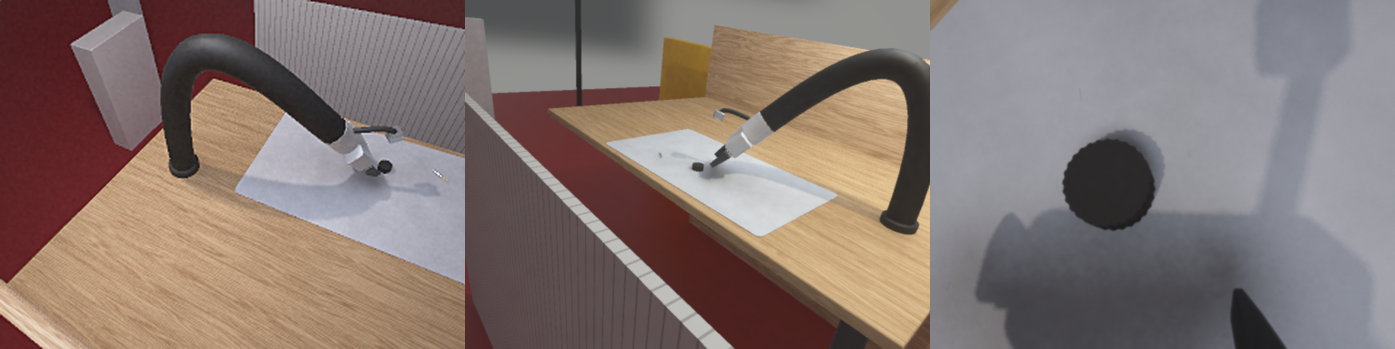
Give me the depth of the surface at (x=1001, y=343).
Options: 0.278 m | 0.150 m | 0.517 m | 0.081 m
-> 0.150 m
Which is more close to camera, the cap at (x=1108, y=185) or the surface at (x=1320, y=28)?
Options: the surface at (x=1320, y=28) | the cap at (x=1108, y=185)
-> the cap at (x=1108, y=185)
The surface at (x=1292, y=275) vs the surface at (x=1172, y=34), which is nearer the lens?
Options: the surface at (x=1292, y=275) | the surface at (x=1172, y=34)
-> the surface at (x=1292, y=275)
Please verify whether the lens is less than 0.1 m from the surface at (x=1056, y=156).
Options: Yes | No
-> No
